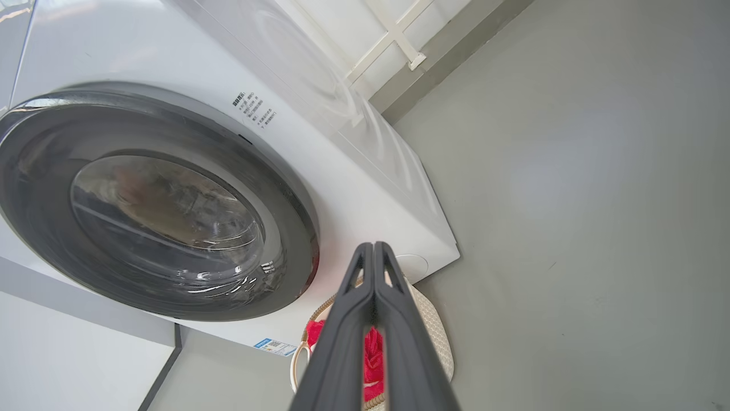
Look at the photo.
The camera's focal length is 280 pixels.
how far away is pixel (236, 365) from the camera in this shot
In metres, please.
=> 0.997
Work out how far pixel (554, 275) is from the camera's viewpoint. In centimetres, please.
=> 42.1
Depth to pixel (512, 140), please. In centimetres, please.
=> 63.4
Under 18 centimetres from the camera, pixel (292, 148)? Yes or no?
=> No.
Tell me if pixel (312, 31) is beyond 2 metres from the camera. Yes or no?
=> No.
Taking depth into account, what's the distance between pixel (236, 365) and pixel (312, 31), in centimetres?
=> 126.9
